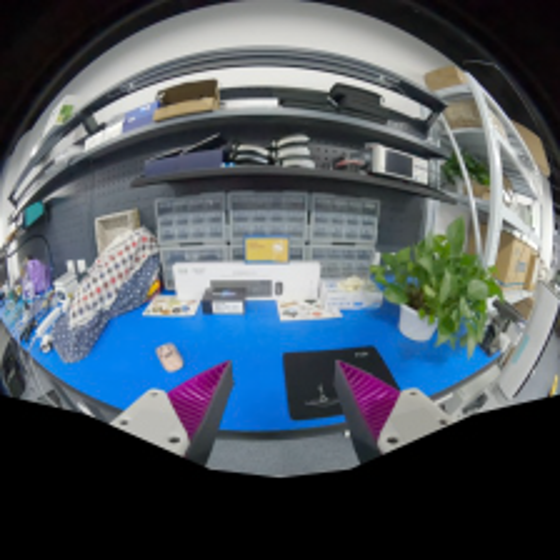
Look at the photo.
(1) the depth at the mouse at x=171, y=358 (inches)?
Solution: 19 in
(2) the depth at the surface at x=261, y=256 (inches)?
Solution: 29 in
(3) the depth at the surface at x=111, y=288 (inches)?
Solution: 24 in
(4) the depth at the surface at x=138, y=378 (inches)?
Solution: 16 in
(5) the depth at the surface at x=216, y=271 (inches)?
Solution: 30 in
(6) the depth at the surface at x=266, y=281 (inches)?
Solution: 31 in
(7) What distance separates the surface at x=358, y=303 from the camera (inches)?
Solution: 29 in
